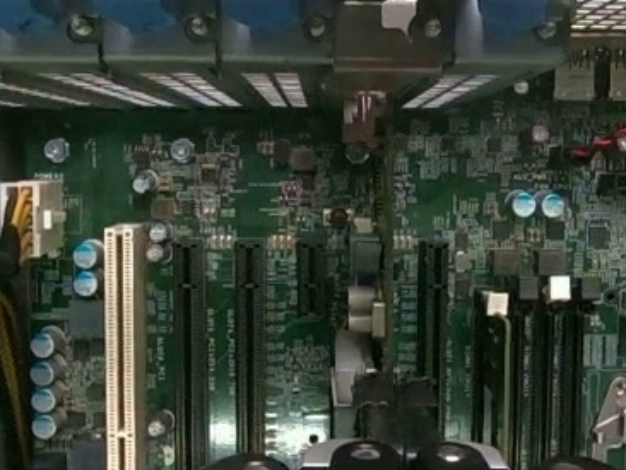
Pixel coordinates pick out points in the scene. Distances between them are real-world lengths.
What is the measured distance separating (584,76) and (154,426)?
0.586 feet

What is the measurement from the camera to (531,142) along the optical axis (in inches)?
8.76

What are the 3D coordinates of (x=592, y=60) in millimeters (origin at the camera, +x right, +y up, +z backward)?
(88, 55, -204)

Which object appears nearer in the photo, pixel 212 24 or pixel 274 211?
pixel 212 24

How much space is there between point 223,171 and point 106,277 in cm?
5.0

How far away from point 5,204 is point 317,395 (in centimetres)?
11.6

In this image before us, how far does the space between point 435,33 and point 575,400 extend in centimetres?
16.2

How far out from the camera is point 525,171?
223 millimetres

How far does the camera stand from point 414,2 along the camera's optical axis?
0.114m

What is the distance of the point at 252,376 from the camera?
231 mm

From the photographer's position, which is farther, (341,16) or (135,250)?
(135,250)

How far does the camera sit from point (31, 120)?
8.85 inches

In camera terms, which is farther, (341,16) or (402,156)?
(402,156)

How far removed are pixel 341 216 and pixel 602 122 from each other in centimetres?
9.4

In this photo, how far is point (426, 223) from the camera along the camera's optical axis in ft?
0.741

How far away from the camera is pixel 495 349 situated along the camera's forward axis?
214 millimetres

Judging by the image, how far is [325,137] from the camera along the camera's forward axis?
0.224m

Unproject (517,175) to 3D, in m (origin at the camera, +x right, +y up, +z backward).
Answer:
(0.069, 0.020, -0.224)

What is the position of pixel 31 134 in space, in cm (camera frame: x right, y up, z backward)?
(-9.3, 3.4, -22.6)

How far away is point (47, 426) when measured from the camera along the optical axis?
0.753ft

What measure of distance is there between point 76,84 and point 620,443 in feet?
0.677
